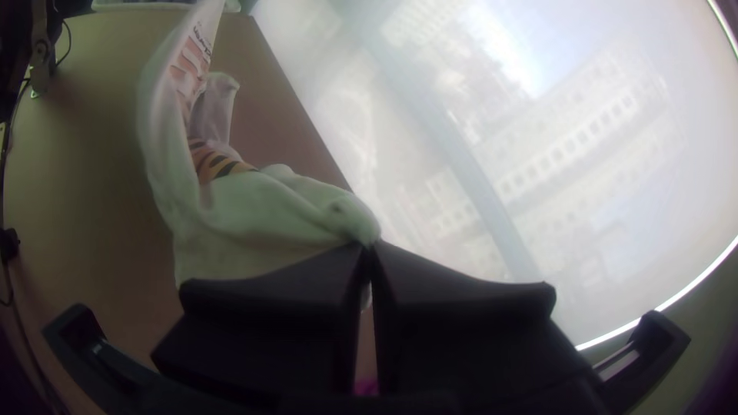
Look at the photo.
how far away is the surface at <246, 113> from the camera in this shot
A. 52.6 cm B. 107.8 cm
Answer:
A
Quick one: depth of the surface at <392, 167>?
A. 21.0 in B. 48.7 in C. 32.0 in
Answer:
C
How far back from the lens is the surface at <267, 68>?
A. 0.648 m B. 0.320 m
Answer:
A
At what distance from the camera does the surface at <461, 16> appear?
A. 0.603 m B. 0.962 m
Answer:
A
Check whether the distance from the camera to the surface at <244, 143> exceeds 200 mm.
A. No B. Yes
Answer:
B
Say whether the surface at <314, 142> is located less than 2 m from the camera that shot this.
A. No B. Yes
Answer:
B
